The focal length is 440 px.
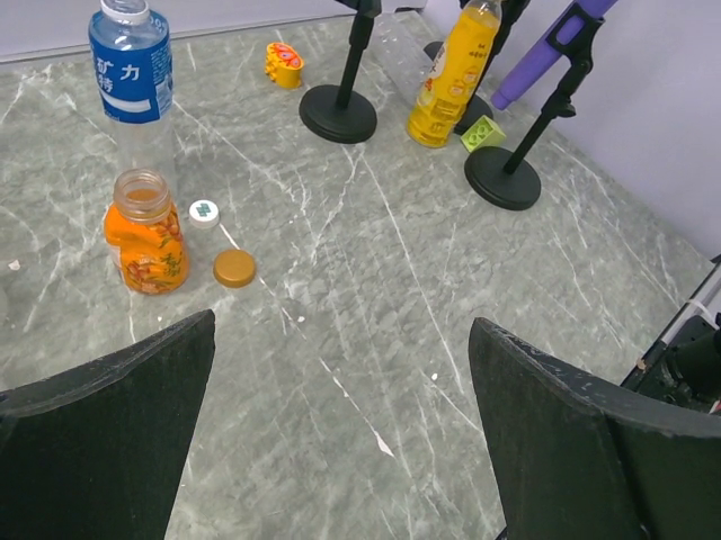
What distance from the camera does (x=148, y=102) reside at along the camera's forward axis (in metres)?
0.35

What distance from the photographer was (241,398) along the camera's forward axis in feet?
1.23

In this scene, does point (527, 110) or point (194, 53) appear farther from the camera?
point (527, 110)

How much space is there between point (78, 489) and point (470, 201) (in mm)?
567

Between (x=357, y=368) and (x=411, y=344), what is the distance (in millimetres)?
64

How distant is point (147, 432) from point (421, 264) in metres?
0.43

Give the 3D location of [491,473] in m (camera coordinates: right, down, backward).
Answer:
(0.120, 0.181, -0.395)

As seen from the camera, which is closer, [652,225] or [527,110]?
[652,225]

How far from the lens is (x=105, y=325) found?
14.91 inches

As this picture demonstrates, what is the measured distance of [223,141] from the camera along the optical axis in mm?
536

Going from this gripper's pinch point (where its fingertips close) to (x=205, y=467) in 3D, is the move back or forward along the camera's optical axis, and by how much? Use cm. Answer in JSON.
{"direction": "forward", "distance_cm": 19.0}

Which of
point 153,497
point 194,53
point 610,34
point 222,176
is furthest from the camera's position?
point 610,34

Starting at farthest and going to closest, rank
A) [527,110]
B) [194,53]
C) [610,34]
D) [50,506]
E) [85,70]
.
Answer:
[527,110]
[610,34]
[194,53]
[85,70]
[50,506]

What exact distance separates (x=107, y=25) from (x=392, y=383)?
14.53 inches

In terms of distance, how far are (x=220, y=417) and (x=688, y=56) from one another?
0.76 metres

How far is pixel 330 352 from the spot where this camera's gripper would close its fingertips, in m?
0.28

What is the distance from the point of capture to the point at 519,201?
0.60 meters

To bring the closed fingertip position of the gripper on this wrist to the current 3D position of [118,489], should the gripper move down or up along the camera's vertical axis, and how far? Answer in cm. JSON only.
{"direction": "down", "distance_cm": 2.8}

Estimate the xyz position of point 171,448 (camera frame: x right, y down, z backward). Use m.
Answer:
(-0.049, 0.046, -0.115)

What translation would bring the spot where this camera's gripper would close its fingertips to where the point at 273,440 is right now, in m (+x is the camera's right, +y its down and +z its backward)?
(-0.065, 0.121, -0.214)

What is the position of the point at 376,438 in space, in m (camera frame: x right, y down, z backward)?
(0.016, 0.145, -0.386)

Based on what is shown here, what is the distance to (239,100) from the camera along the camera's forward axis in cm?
58.4

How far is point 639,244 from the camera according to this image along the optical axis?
2.091 ft

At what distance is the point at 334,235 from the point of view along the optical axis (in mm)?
498

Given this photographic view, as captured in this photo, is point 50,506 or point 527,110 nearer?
point 50,506

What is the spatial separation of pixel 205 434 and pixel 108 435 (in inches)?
11.51

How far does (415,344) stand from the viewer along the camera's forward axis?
447mm
